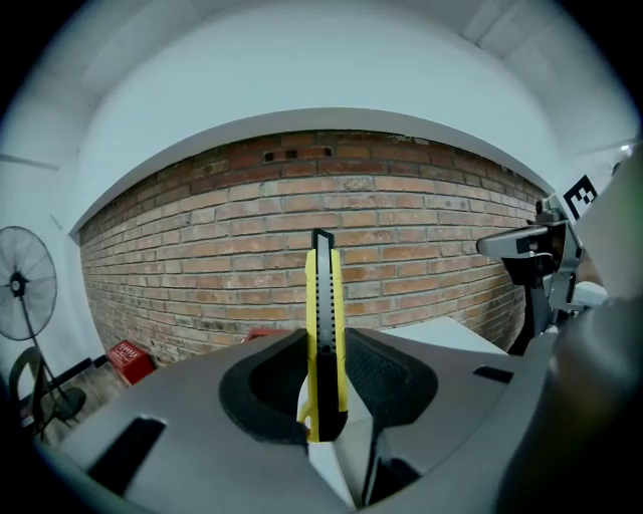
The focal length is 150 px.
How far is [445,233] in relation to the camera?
0.459 m

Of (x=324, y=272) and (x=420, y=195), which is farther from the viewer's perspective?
(x=420, y=195)

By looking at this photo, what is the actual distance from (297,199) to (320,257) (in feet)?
1.250

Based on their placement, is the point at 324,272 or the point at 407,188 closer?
the point at 324,272

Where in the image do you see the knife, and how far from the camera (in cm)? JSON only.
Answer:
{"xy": [324, 332], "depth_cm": 9.9}

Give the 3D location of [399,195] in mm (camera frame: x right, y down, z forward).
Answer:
(253, -201, 448)

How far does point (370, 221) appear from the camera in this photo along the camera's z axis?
0.454 meters

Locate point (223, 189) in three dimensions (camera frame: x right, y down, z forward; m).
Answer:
(-0.334, -0.227, 0.435)

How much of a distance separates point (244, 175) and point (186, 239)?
0.318m

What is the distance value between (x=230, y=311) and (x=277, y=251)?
278 millimetres

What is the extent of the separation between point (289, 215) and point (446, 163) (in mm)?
628

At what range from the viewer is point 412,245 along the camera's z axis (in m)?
0.462

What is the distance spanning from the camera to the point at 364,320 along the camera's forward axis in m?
0.480

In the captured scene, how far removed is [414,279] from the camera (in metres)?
0.471

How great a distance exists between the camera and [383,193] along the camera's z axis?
447 mm

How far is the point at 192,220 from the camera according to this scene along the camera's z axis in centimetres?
44.0

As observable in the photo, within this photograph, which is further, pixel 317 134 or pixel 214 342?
pixel 214 342

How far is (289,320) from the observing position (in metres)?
0.473
